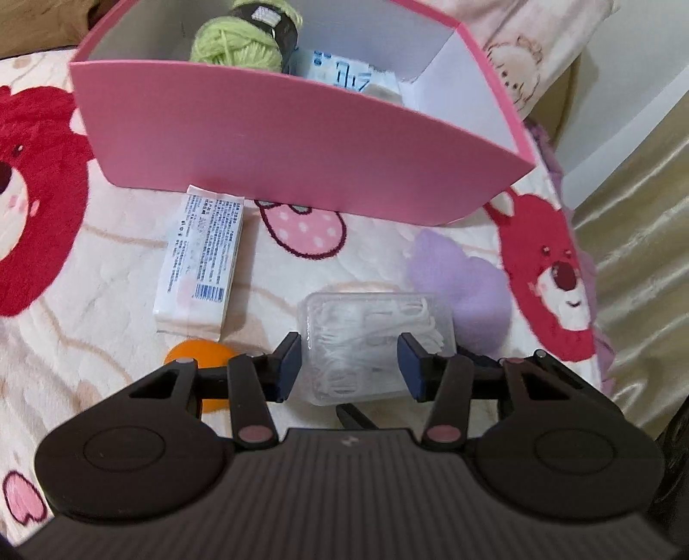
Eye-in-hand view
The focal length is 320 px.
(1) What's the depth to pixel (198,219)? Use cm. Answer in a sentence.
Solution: The estimated depth of pixel (198,219) from the camera is 17.2 cm.
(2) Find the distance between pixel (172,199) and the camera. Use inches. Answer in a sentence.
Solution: The depth of pixel (172,199) is 7.5 in.
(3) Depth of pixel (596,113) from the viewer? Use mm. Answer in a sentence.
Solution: In camera coordinates, pixel (596,113) has a depth of 555 mm.
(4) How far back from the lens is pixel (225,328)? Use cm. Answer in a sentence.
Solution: Pixel (225,328) sits 17.3 cm from the camera.
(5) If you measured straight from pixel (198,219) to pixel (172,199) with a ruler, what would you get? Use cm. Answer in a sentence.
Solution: A straight line from pixel (198,219) to pixel (172,199) would be 3.9 cm long.
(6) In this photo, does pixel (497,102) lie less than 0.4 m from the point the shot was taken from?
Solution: yes
